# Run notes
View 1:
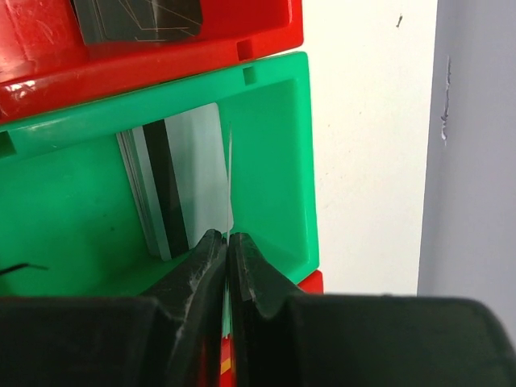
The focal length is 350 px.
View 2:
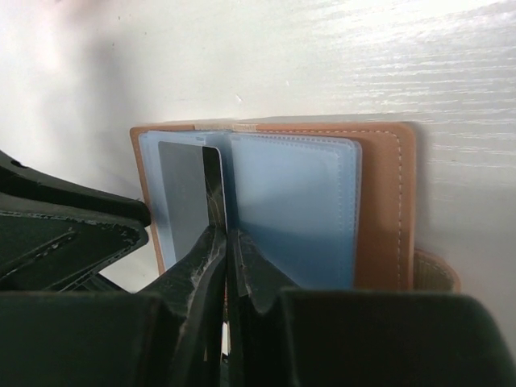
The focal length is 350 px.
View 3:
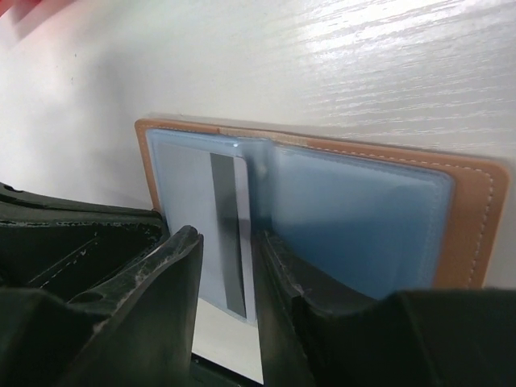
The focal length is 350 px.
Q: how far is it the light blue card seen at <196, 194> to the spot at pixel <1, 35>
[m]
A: 0.233 m
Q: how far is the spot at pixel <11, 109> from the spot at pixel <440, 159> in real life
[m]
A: 0.336 m
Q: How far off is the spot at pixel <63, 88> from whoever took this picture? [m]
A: 0.228 m
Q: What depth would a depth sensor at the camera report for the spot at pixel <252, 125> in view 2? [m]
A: 0.143 m
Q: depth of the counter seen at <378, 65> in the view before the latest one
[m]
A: 0.105 m
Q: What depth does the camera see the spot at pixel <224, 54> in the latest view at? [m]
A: 0.142 m
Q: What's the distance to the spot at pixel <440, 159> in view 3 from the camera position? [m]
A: 0.107 m
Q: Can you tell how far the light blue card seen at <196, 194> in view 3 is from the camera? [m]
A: 0.163 m
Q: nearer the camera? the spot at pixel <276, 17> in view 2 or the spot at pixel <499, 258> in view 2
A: the spot at pixel <499, 258> in view 2
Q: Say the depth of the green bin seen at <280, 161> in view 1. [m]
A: 0.179 m
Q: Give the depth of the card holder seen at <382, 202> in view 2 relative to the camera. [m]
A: 0.110 m
